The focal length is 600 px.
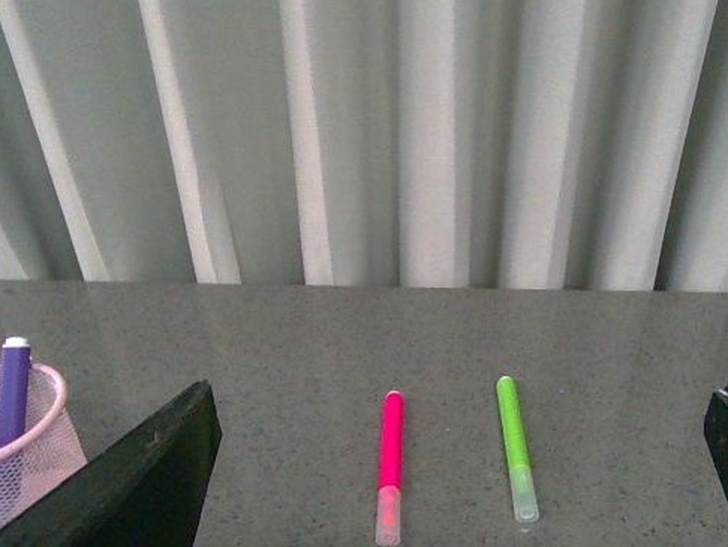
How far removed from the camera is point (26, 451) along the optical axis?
1.117 feet

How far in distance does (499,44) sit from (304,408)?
15.05 inches

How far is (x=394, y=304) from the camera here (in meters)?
0.632

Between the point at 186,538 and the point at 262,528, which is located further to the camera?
the point at 262,528

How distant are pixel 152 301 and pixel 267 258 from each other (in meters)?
0.133

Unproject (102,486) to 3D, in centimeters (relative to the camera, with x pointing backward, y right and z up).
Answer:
(-7.5, -3.2, -2.6)

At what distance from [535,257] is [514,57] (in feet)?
0.684

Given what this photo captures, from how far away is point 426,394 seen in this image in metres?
0.501

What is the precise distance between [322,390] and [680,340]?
342mm

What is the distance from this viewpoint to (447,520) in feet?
1.283

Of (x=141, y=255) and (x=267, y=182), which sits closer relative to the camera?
(x=267, y=182)

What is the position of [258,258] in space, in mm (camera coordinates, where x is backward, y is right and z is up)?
(-695, -120, 17)

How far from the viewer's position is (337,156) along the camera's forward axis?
1.971 feet

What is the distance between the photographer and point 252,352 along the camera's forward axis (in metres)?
0.567

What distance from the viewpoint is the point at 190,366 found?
1.816 feet

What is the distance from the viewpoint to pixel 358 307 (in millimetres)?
629

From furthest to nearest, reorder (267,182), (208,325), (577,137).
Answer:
(267,182) → (208,325) → (577,137)

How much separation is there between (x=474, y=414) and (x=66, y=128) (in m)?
0.467

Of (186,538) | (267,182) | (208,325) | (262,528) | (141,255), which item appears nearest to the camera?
(186,538)

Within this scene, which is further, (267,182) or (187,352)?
(267,182)

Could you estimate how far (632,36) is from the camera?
0.537 metres

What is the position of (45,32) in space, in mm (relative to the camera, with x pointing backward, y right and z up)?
(-542, -282, 214)

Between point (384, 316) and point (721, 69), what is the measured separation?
39.6 cm
